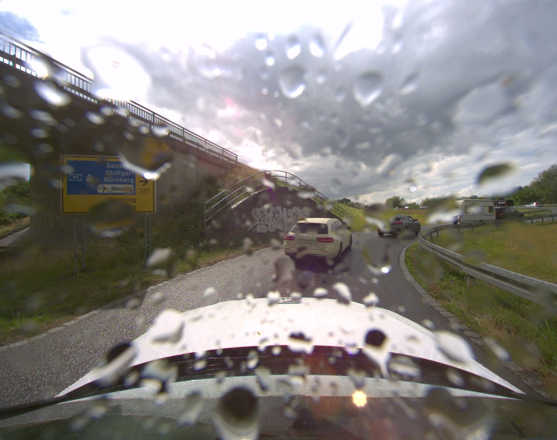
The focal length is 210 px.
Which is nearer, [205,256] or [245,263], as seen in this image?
[245,263]

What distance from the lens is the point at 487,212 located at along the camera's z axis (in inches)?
834

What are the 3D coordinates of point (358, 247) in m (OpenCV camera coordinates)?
(3.65, 1.37, 10.03)

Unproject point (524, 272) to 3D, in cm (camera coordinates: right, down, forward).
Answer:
(662, 145, 570)

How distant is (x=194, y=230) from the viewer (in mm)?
10112

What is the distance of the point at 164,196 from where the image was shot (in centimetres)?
690

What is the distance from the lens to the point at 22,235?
14.5m

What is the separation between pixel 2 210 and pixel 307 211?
51.0 m

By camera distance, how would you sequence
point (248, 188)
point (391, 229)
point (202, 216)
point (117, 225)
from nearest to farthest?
point (202, 216), point (117, 225), point (391, 229), point (248, 188)

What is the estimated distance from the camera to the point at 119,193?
21.6 ft

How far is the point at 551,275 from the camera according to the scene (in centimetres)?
531

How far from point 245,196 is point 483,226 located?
753 inches

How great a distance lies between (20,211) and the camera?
41424 millimetres

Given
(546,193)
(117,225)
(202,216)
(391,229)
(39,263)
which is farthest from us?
(546,193)

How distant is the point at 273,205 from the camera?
14.7 meters

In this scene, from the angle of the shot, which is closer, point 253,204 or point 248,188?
point 253,204

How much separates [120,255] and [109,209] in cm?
256

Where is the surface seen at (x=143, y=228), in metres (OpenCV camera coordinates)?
(-7.54, 0.50, 11.29)

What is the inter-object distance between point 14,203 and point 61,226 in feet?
153

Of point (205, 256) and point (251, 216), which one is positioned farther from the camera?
point (251, 216)

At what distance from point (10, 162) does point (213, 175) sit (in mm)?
12109

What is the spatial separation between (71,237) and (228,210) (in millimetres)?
9446

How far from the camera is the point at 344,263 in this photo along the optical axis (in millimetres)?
6921
